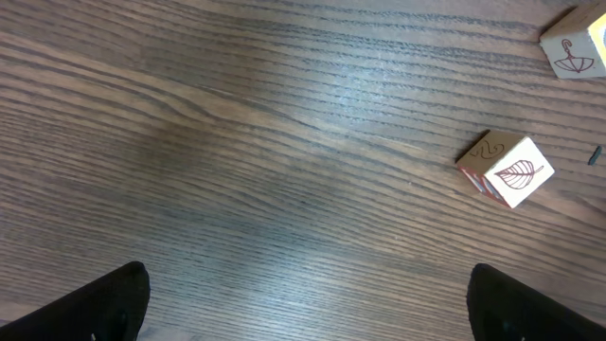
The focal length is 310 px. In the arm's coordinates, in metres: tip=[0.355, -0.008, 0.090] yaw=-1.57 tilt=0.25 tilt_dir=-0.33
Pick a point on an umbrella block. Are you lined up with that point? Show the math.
Umbrella block: pixel (573, 52)
Where the gripper would land: (290, 191)
Error right in the picture ≈ 0.152 m
Error up in the picture ≈ 0.081 m
Picture right, in the arm's axes = (cos(yaw), sin(yaw)) = (cos(-1.57), sin(-1.57)) = (0.001, -1.000)
Picture up, in the arm's axes = (-sin(yaw), cos(yaw)) = (1.000, 0.001)
Move = error right · picture right + error up · picture up = 0.152 · (0.001, -1.000) + 0.081 · (1.000, 0.001) = (0.081, -0.152) m
Goal = tip + move = (0.355, -0.008) + (0.081, -0.152) = (0.436, -0.160) m
Distance to move = √(0.081² + (-0.152)²) = 0.172 m
Lined up (within 0.02 m)? 0.172 ≥ 0.02, so no
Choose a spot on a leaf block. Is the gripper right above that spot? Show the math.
Leaf block: pixel (512, 170)
Where the gripper would land: (290, 191)
Error right in the picture ≈ 0.119 m
Error up in the picture ≈ 0.019 m
Picture right, in the arm's axes = (cos(yaw), sin(yaw)) = (cos(-1.57), sin(-1.57)) = (0.001, -1.000)
Picture up, in the arm's axes = (-sin(yaw), cos(yaw)) = (1.000, 0.001)
Move = error right · picture right + error up · picture up = 0.119 · (0.001, -1.000) + 0.019 · (1.000, 0.001) = (0.019, -0.119) m
Goal = tip + move = (0.355, -0.008) + (0.019, -0.119) = (0.374, -0.127) m
Distance to move = √(0.019² + (-0.119)²) = 0.121 m
Lined up (within 0.02 m)? 0.121 ≥ 0.02, so no
